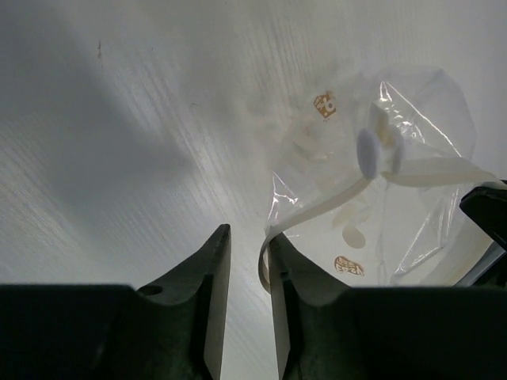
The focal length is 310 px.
The bag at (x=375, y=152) sits on which side of the fingers, left or right?
Answer:
right
I want to know how far the bag is from the camera. Report lengths in millimetres. No need to be exact. Just the number.
Answer:
241
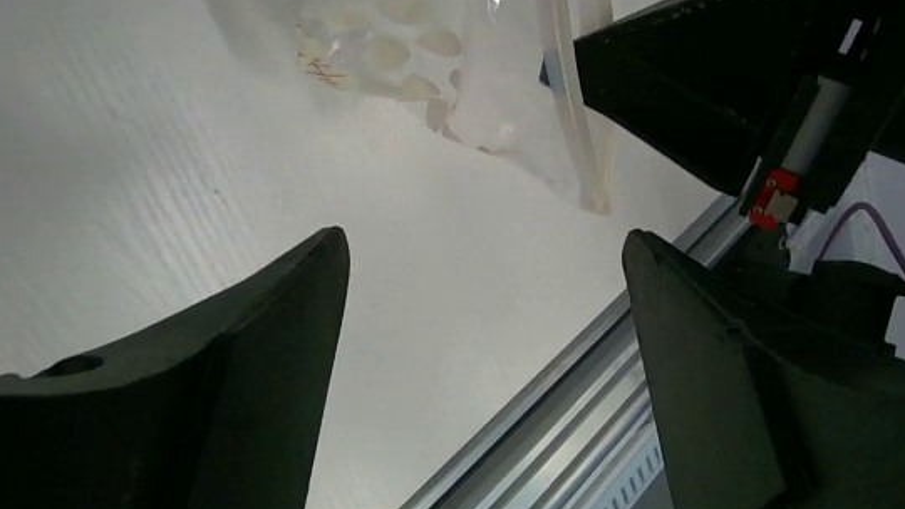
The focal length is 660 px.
I want to know how far the bag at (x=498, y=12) is from the camera. Report lengths in millimetres. No need to be exact. Just the number.
Answer:
214
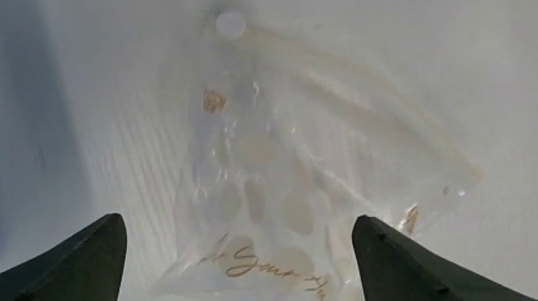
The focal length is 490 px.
I want to know how far the bag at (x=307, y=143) is from the camera. Report lengths in millimetres. No need to be exact. Just the number.
Answer:
277
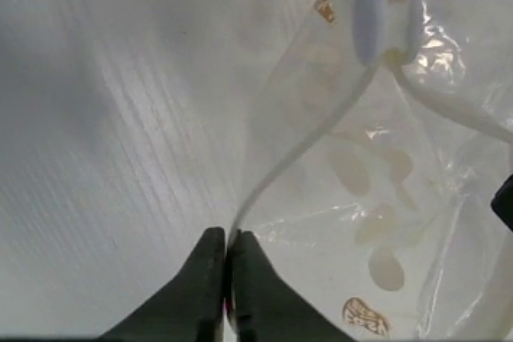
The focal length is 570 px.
I want to know how far the bag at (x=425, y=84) is from the camera. Report lengths in millimetres. No need to be exact. Just the number.
Answer:
234
